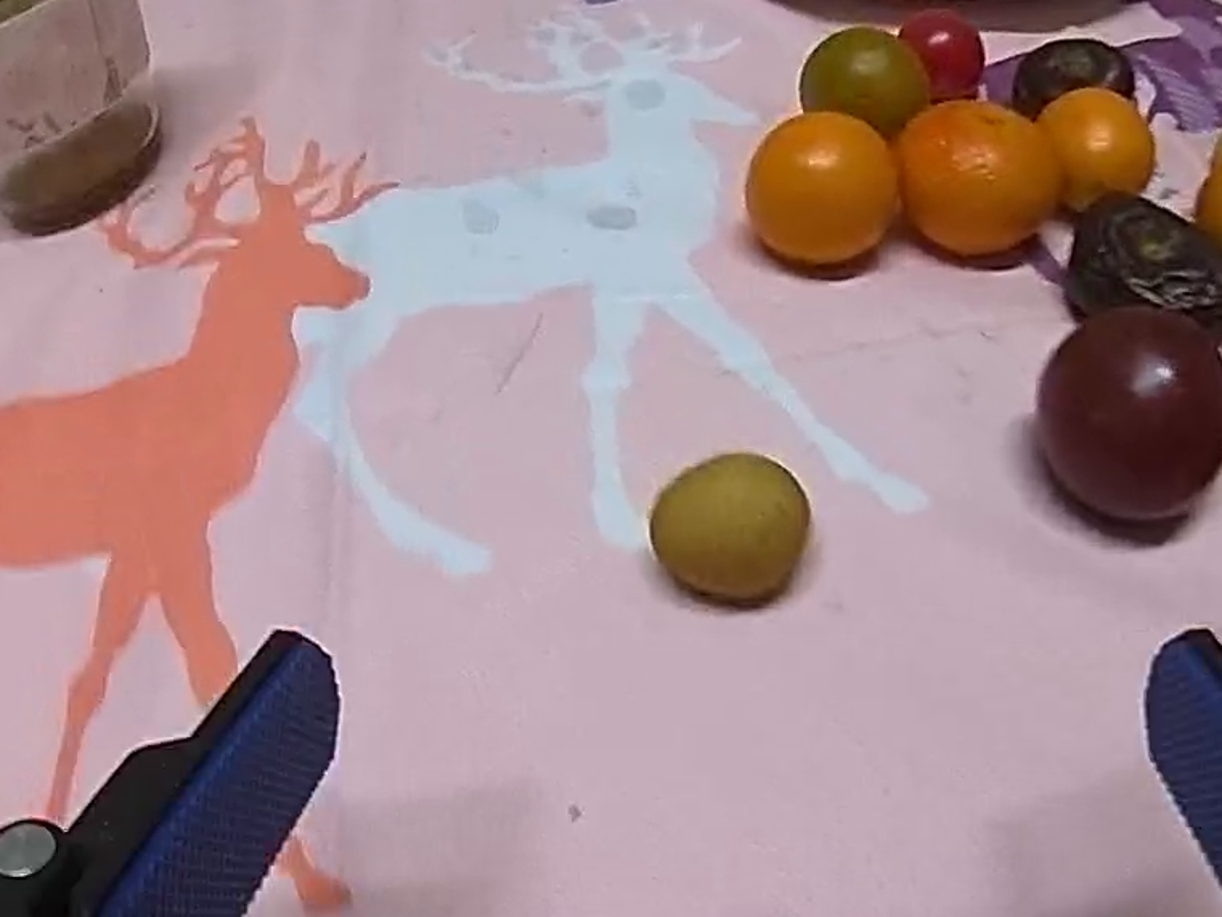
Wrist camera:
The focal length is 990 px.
Operator: Can the hand, opened 0.04m, get around the small yellow-green fruit?
Robot: yep
Operator: how far between the small yellow-green fruit near [729, 525] and the lidded cup near [18, 28]
I need it in m.
Robot: 0.242m
